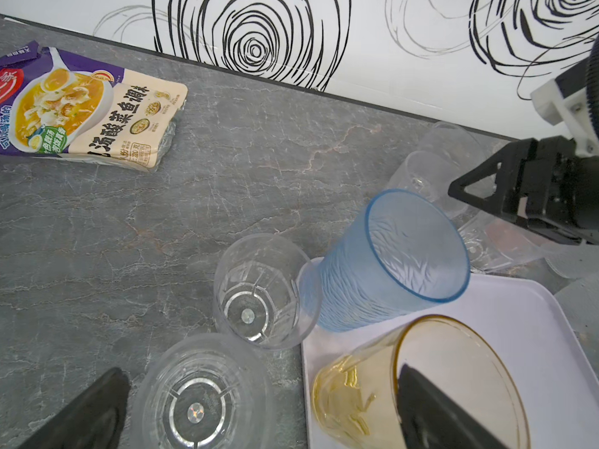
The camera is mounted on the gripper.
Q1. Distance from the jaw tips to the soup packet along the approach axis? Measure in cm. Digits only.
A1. 28.1

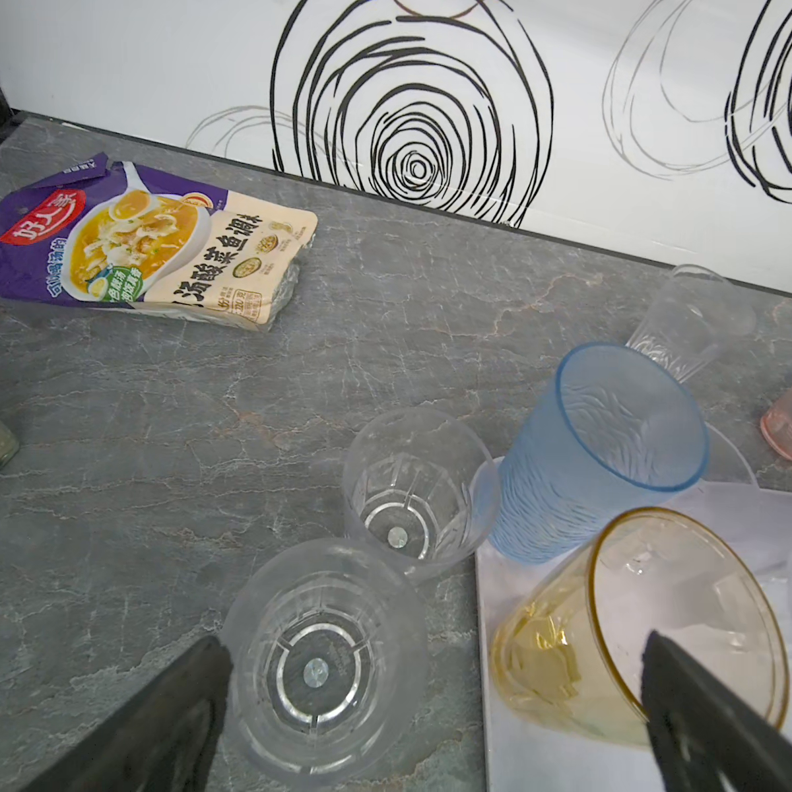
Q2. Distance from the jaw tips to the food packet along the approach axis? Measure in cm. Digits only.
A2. 30.9

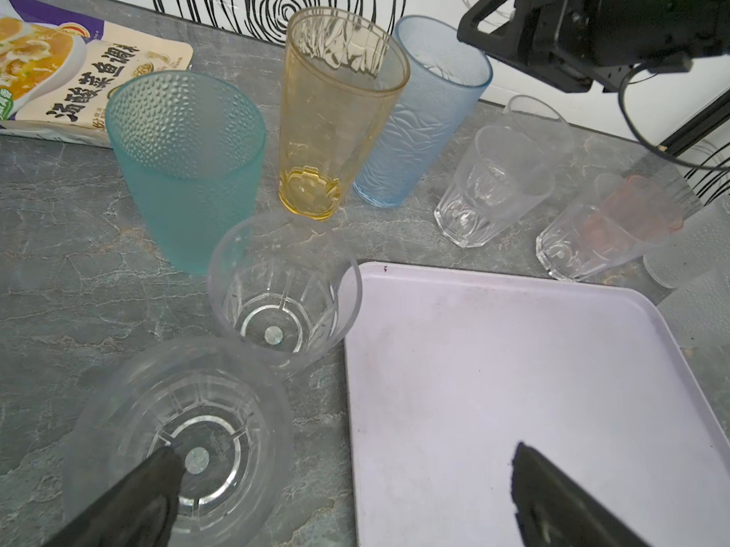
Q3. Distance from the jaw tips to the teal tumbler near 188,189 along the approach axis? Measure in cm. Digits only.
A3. 11.0

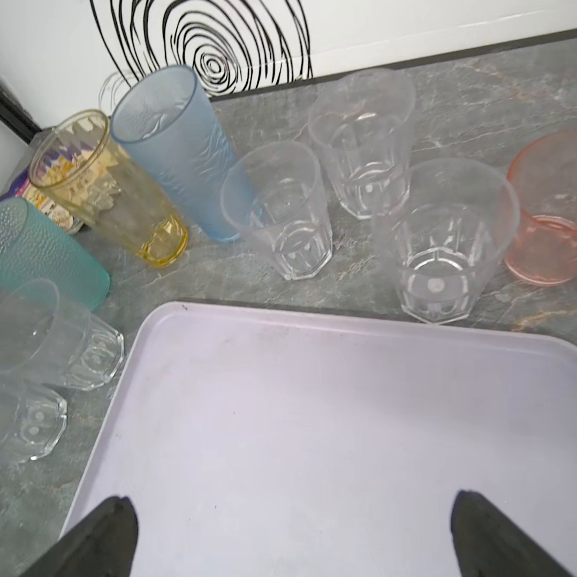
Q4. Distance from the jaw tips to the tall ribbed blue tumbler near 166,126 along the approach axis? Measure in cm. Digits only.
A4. 23.4

